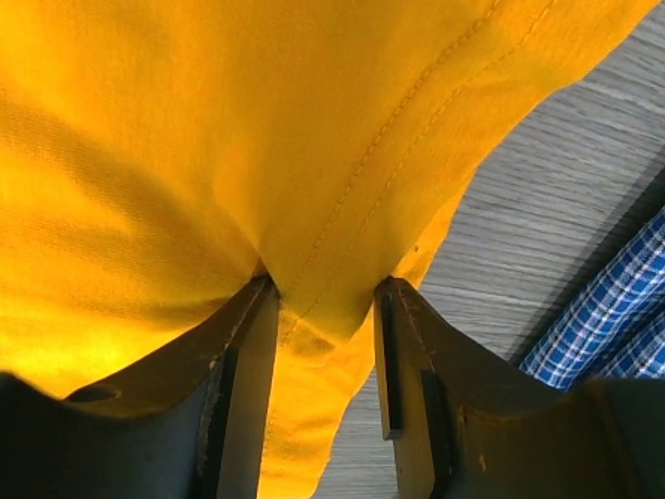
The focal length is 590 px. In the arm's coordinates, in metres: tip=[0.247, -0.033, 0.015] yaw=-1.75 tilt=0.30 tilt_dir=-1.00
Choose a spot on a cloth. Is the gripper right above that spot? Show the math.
Cloth: pixel (156, 82)
Where the gripper would land: (324, 288)
Gap right in the picture ≈ -0.031 m
Gap up in the picture ≈ 0.059 m
Picture right, in the arm's axes = (cos(yaw), sin(yaw)) = (cos(-1.75), sin(-1.75)) = (-0.178, -0.984)
Picture up, in the arm's axes = (-sin(yaw), cos(yaw)) = (0.984, -0.178)
Move = gap right × picture right + gap up × picture up = -0.031 × (-0.178, -0.984) + 0.059 × (0.984, -0.178) = (0.064, 0.020) m
New position = tip + move = (0.247, -0.033) + (0.064, 0.020) = (0.311, -0.013) m
Length of the move = √(0.064² + 0.020²) = 0.067 m
Lined up (within 0.02 m)? 0.067 ≥ 0.02, so no
